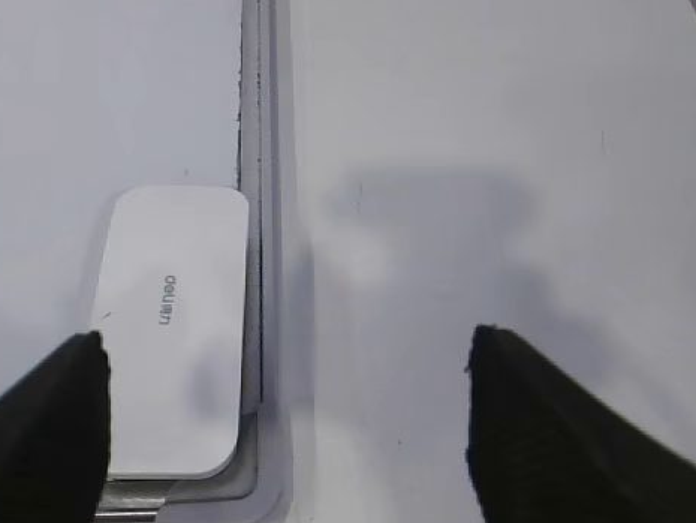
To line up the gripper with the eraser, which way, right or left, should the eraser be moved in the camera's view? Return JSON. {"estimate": "right"}
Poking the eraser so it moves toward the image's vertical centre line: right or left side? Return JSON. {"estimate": "left"}
